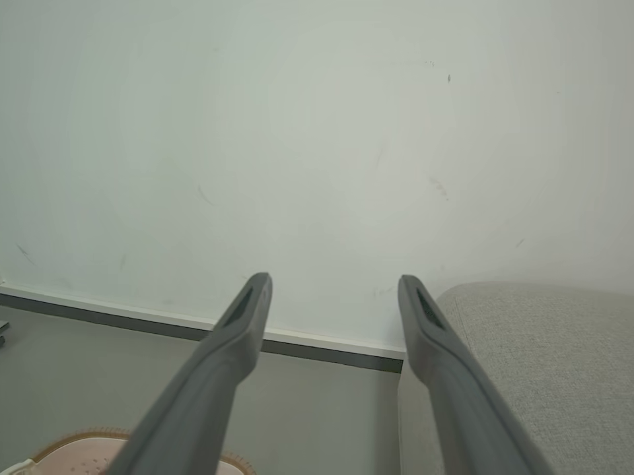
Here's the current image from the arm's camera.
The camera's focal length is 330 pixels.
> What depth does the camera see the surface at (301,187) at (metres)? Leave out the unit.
0.593
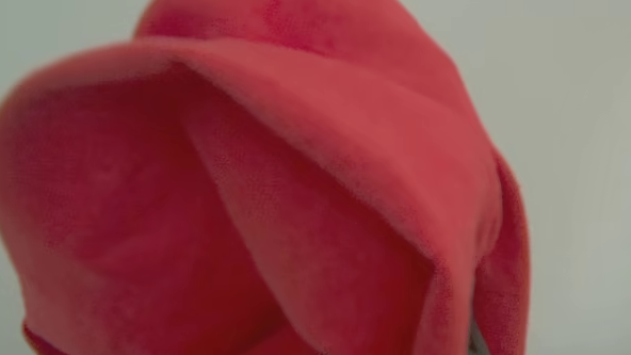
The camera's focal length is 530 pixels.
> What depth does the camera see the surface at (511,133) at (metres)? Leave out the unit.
0.395
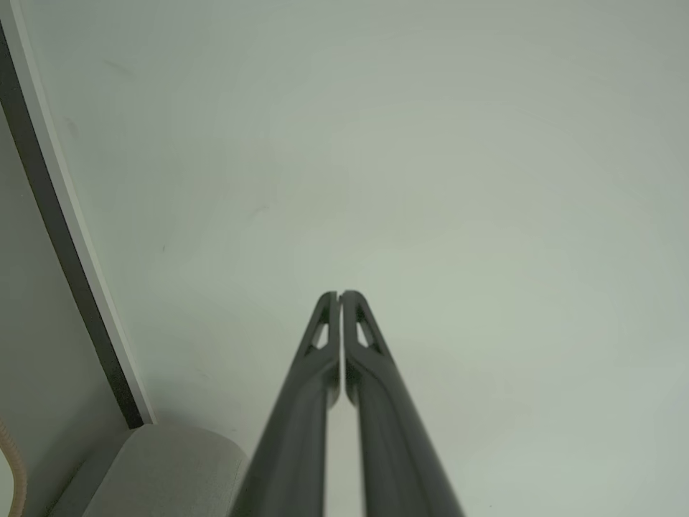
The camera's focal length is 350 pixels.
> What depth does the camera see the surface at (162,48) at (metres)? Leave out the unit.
0.479
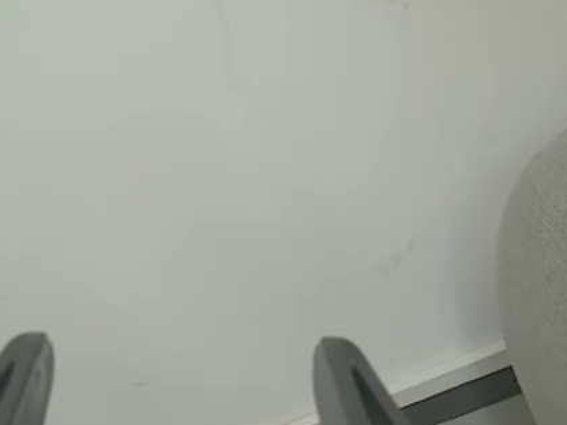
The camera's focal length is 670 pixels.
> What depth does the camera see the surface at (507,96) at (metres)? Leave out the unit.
0.585
